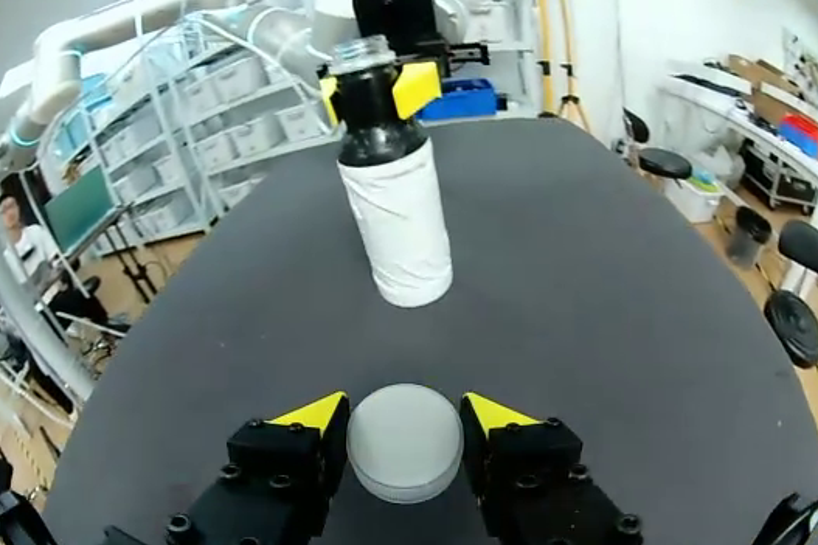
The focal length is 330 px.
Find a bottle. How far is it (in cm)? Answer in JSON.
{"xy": [388, 173], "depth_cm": 18.5}
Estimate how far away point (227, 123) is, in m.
1.881
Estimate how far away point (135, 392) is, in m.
0.227
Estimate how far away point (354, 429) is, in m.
0.096
